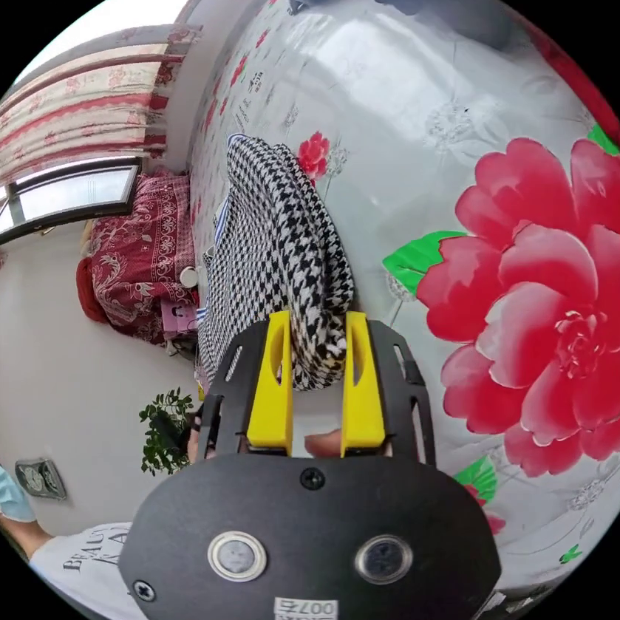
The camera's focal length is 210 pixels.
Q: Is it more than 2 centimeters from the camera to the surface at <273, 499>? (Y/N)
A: Y.
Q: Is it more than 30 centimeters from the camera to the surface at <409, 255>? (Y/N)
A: N.
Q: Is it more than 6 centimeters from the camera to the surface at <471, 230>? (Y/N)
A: Y.
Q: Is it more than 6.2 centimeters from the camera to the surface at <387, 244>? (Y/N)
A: Y.
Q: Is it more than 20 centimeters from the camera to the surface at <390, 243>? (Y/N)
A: N.
